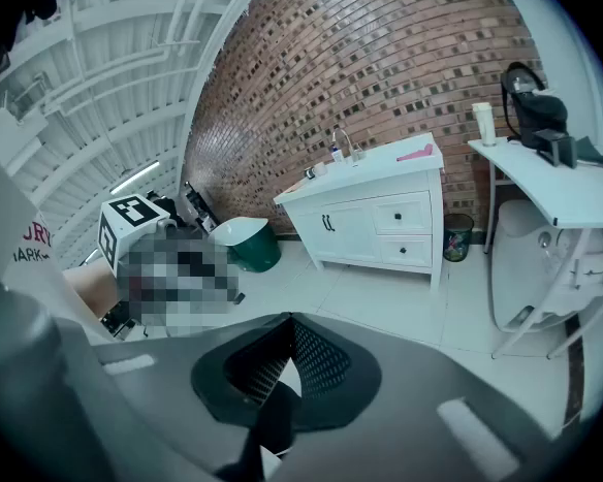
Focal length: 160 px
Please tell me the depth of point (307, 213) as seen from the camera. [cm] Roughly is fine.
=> Around 113 cm.
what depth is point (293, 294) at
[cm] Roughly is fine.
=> Its depth is about 139 cm.
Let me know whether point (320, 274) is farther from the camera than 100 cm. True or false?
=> true
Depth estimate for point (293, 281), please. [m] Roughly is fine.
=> Close to 1.55 m.
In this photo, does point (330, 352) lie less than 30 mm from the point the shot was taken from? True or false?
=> false
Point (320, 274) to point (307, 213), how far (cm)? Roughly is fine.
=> Best guess: 62 cm.
